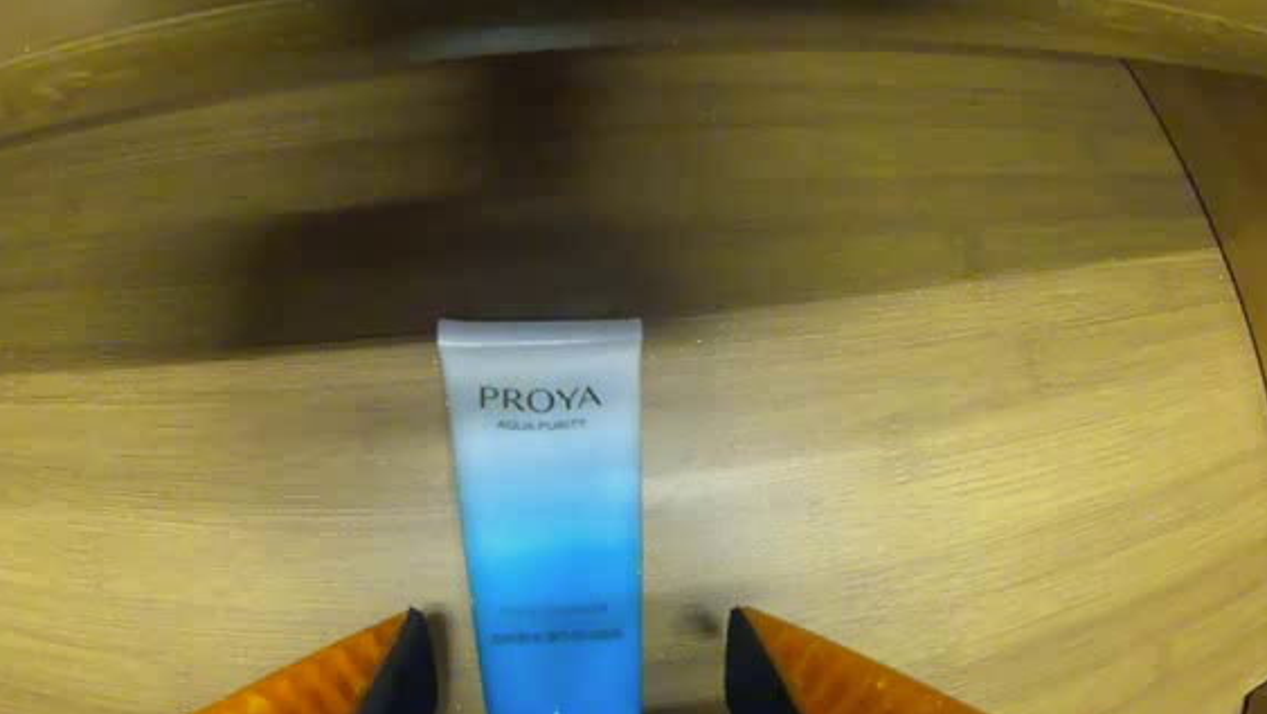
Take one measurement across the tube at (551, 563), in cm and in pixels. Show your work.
Real span ≈ 3.3 cm
Edges: (467, 564), (645, 562)
Span in pixels = √((645 - 467)² + (564 - 562)²) = 178 px
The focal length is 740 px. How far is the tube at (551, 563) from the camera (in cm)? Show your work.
Depth = focal length · real span / span in pixels = 740 · 3.3 / 178 = 13.7 cm
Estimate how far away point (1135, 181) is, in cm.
19.8
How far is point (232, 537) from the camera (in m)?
0.155
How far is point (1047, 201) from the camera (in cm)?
19.4
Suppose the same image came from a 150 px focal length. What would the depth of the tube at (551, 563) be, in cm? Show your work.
Depth = focal length · real span / span in pixels = 150 · 3.3 / 178 = 2.8 cm
